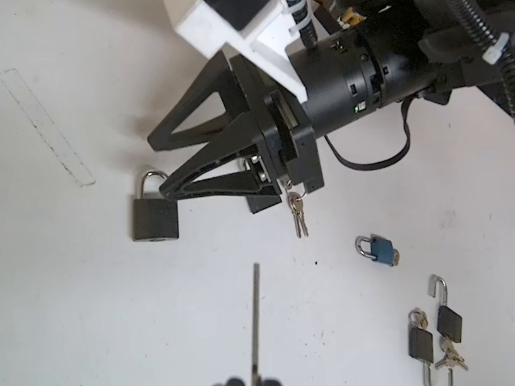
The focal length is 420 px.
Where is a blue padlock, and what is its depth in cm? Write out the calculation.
Pixel: (381, 253)
Edge pixels: (354, 241), (399, 256)
Apparent span = √((399 - 354)² + (256 - 241)²) = 47 px
Physical span ≈ 5.4 cm
Depth = focal length × physical span / apparent span = 420 × 5.4 / 47 = 48.3 cm
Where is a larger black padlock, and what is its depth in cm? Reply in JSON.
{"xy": [154, 210], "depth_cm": 30.9}
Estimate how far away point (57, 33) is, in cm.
31.3
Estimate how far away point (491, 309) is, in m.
0.567
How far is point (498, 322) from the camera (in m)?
0.566
